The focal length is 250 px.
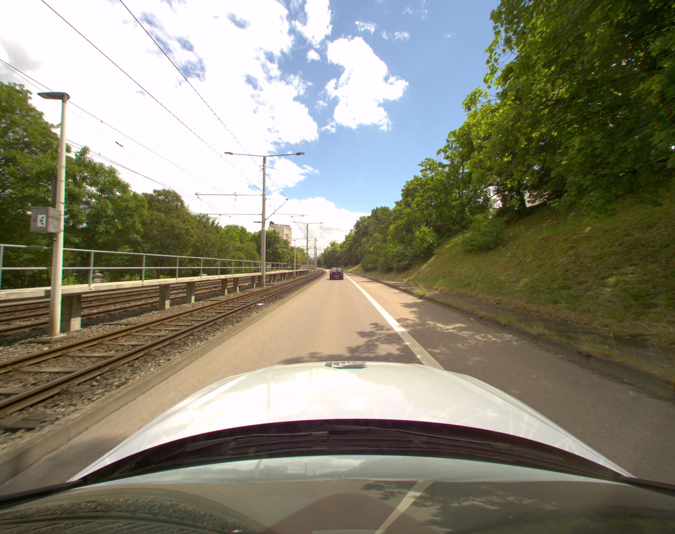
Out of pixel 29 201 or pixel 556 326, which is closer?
pixel 556 326

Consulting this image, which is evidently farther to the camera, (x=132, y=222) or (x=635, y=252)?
(x=132, y=222)

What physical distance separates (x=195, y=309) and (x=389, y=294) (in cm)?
927

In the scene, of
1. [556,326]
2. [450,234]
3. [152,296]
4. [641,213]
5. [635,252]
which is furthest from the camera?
[450,234]

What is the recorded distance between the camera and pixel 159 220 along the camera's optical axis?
23.9 metres

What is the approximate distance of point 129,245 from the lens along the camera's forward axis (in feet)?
79.6

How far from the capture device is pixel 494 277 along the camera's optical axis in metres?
10.9

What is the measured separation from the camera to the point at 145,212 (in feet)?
69.7

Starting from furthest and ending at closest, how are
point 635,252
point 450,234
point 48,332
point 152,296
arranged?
point 450,234
point 152,296
point 635,252
point 48,332

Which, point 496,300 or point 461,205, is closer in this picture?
point 496,300

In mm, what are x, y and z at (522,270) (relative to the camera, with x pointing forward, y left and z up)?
(9862, -7027, -179)

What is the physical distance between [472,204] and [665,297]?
649 inches

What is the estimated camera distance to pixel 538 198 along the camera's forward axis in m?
7.45

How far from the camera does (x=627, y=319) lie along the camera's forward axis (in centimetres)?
504

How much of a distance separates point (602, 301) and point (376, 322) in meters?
5.36

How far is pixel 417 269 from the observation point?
74.9 feet

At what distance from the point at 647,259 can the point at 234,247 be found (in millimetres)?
75792

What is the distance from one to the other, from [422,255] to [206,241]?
25499mm

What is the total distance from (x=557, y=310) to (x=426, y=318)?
10.7 feet

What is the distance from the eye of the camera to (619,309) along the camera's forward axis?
5.39 meters

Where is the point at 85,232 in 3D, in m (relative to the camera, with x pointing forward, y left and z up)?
(18.32, 18.59, 2.34)

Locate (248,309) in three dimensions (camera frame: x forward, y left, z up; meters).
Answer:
(9.71, 3.61, -1.67)

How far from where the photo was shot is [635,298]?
5398 mm
